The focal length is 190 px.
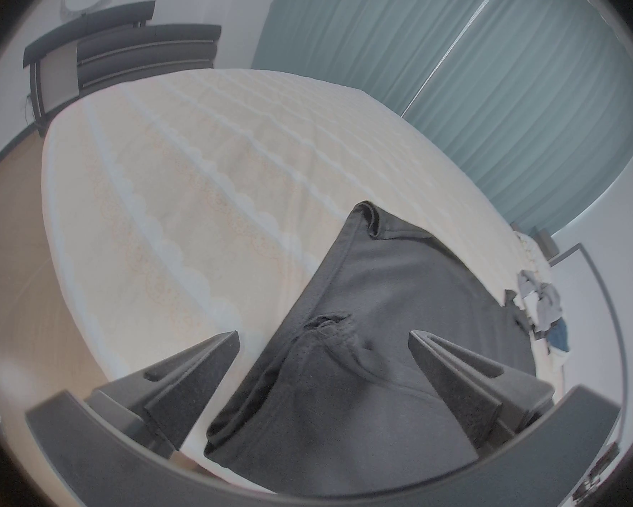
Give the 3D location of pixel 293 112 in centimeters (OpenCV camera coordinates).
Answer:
(-4.6, -26.8, 29.9)

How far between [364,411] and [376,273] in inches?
4.61

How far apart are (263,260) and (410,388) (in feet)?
0.525

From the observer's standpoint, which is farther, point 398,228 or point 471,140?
point 471,140

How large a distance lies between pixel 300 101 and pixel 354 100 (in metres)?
0.428

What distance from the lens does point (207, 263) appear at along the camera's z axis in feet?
0.392

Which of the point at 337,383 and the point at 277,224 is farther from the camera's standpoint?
the point at 277,224

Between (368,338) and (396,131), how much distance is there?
72.7 cm

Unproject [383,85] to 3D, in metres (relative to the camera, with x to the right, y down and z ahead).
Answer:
(0.498, -1.256, 1.019)

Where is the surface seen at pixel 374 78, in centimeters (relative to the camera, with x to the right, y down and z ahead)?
(43.3, -131.1, 101.5)

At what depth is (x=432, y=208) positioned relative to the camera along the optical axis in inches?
12.66

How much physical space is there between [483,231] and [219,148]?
0.669 m

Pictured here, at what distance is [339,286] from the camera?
0.151 meters

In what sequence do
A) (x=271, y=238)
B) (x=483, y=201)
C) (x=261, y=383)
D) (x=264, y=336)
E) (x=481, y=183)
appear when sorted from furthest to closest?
1. (x=481, y=183)
2. (x=483, y=201)
3. (x=271, y=238)
4. (x=264, y=336)
5. (x=261, y=383)

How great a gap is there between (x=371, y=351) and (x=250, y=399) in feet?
0.299

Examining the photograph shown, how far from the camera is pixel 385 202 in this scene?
254 mm

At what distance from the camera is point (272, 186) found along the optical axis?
0.178 metres

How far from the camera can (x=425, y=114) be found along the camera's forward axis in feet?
3.334

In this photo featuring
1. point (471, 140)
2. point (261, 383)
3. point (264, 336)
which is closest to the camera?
point (261, 383)

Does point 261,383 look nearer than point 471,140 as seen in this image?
Yes

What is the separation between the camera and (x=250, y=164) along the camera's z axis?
18.2 centimetres

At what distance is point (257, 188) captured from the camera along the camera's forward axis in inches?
6.68

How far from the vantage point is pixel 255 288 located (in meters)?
0.126
